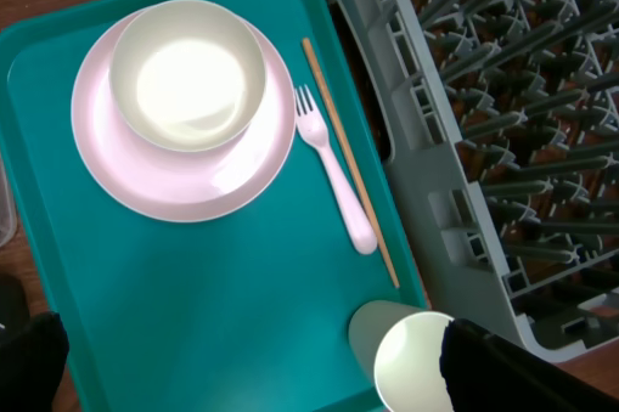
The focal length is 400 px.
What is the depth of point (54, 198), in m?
0.336
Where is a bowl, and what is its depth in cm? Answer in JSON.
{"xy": [187, 61], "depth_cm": 34.4}
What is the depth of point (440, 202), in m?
0.301
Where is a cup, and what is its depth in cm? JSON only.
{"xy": [395, 331], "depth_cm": 27.2}
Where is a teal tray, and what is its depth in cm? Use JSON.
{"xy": [207, 306], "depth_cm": 34.3}
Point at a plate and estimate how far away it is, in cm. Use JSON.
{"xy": [176, 186], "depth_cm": 34.0}
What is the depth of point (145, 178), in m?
0.337
